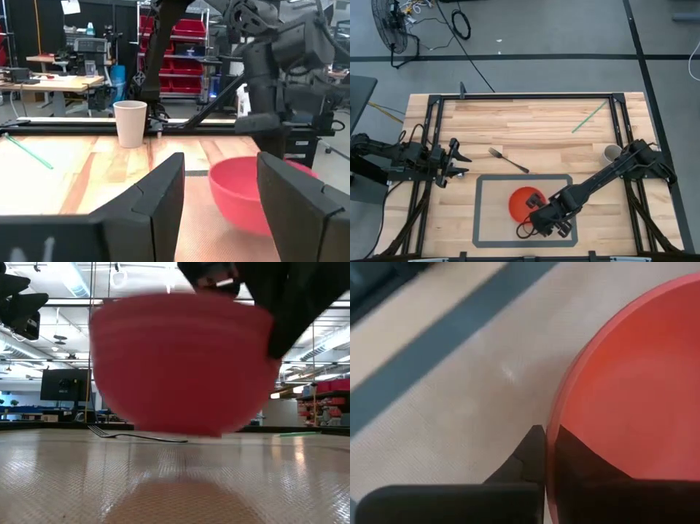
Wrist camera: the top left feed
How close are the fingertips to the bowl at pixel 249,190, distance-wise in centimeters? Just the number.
32
